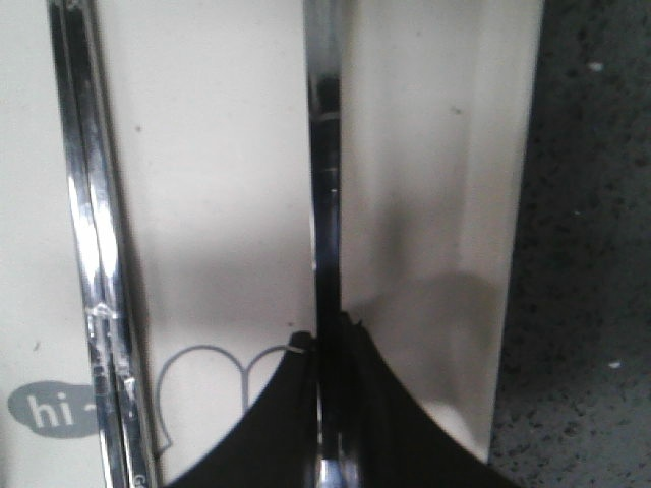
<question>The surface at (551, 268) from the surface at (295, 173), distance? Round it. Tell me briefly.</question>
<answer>Roughly 7 cm.</answer>
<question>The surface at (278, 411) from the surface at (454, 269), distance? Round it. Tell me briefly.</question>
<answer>Roughly 6 cm.</answer>
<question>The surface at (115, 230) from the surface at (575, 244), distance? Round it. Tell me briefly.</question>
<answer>Roughly 11 cm.</answer>
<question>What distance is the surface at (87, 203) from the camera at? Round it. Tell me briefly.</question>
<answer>The camera is 12 cm from the surface at (87, 203).</answer>
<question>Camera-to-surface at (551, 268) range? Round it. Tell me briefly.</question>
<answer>That's 13 cm.</answer>
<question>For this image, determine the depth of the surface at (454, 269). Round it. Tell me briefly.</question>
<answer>Maybe 13 cm.</answer>
